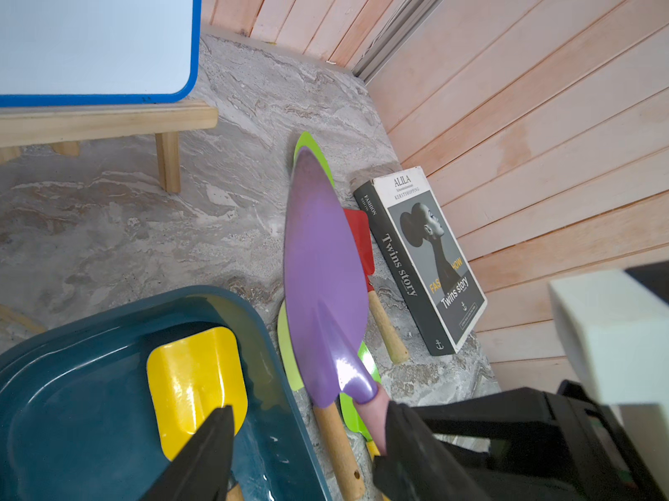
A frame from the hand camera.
Operator: Does the spot at column 122, row 52 lie farther from the camera than the spot at column 421, row 327?
Robot: Nope.
Operator: Does the spot at column 493, row 451 lie farther from the camera than the spot at column 267, row 62?
Robot: Nope.
Operator: Does the spot at column 302, row 280 lie farther from the camera than the spot at column 493, row 31?
Robot: Nope.
Operator: camera to the spot at column 211, row 191 distance pls
Roughly is fine.
Robot: Maybe 0.29 m.
Operator: Estimate, in the real 3D scene, the distance from the spot at column 493, row 31 to the spot at column 493, row 451. Roughly is fine.
Robot: About 0.59 m apart.
Operator: Distance, the spot at column 211, row 191 to the spot at column 302, row 280? Roughly is fine.
Robot: Close to 0.23 m.
Operator: How far is the spot at column 267, row 62 to the spot at column 421, row 327? Roughly is fine.
Robot: Looks like 0.44 m.
